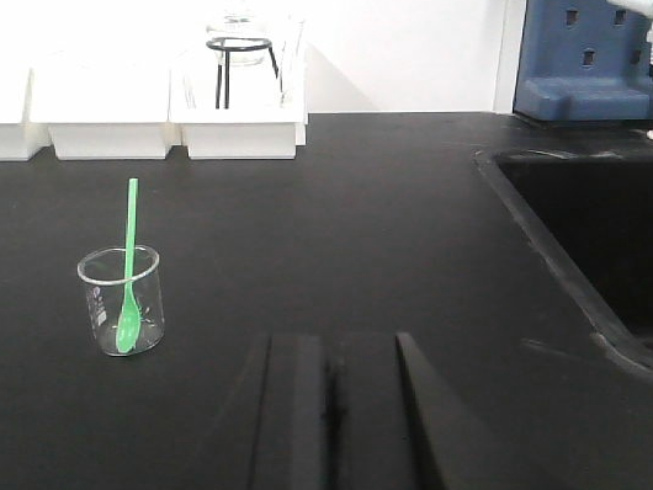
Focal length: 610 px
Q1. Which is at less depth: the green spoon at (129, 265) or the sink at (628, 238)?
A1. The green spoon is the nearer one.

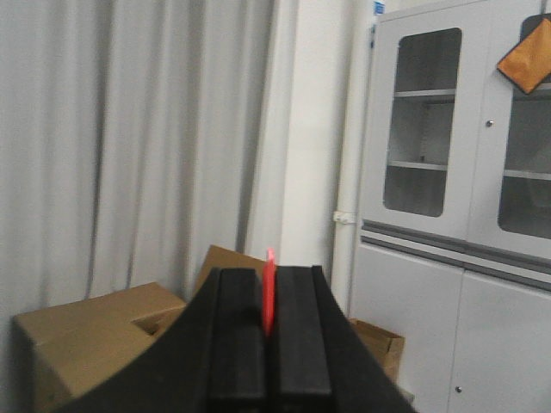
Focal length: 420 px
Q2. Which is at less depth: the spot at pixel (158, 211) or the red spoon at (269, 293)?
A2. The red spoon at (269, 293) is the nearer one.

